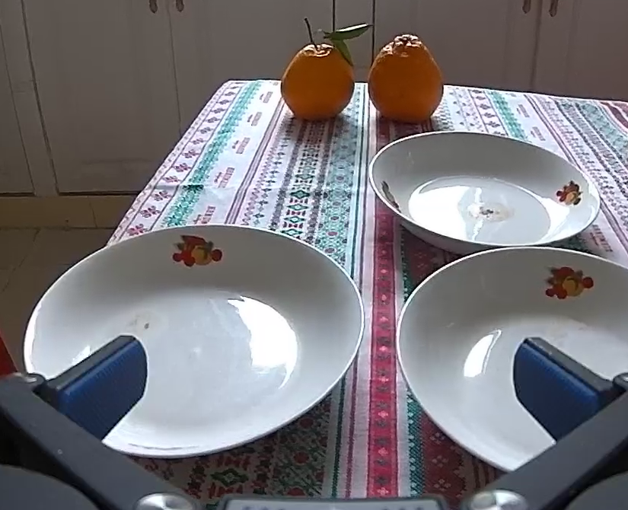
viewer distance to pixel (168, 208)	18 in
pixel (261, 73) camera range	49 in
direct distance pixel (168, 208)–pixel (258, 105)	10 in
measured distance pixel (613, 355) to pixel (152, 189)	15 in
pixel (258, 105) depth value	26 in
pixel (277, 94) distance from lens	27 in
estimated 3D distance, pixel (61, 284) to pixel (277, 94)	17 in
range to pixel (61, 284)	12 in
